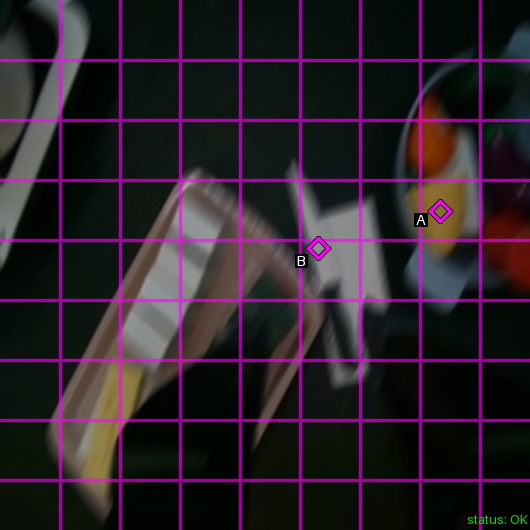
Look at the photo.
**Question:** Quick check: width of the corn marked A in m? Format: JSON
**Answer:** {"result_m": 0.030}

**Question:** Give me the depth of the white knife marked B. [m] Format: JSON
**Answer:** {"result_m": 0.296}

